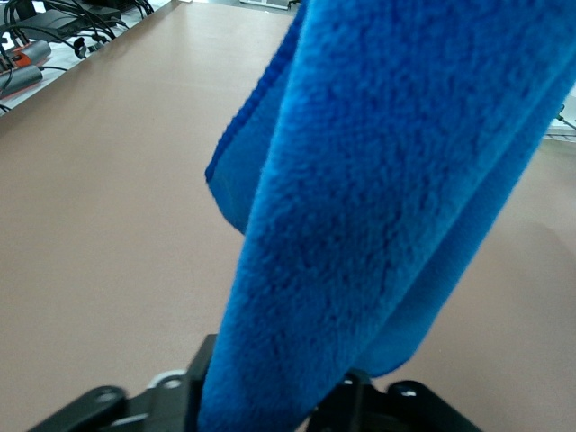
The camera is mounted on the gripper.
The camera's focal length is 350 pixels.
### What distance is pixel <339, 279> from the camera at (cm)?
8.8cm

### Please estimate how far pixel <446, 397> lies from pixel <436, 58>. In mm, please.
322mm

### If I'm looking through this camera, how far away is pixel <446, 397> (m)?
0.306m

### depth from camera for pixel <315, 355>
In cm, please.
9.6cm

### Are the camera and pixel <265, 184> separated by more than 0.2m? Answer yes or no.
No

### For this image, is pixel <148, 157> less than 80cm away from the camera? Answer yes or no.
Yes

